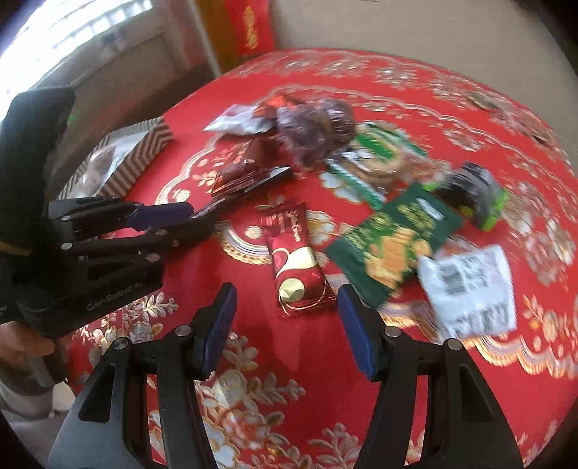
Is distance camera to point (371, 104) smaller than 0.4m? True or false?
True
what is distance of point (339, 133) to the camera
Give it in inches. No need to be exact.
Depth: 7in.
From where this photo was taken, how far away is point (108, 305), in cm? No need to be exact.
About 7cm from the camera.
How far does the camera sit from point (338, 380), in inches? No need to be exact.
Around 4in.
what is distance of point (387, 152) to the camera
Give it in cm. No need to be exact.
About 15cm.
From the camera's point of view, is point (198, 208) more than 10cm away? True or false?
True
